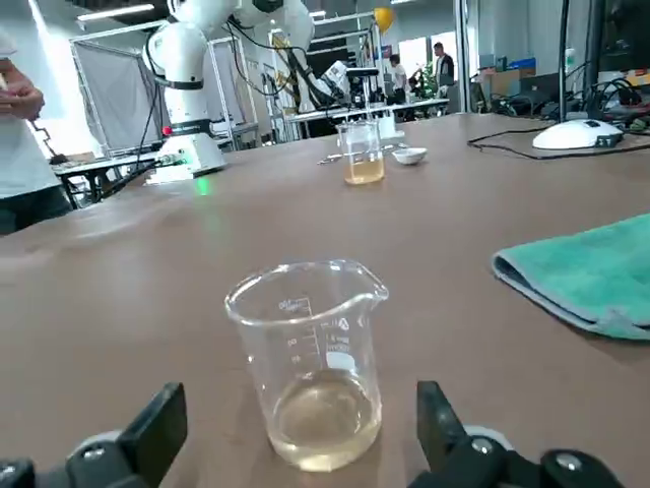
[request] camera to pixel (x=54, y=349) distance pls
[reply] 11.5 inches
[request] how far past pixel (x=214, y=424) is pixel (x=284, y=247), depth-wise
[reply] 9.2 inches
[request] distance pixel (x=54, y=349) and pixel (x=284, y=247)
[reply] 8.8 inches
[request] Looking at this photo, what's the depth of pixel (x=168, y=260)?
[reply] 17.7 inches
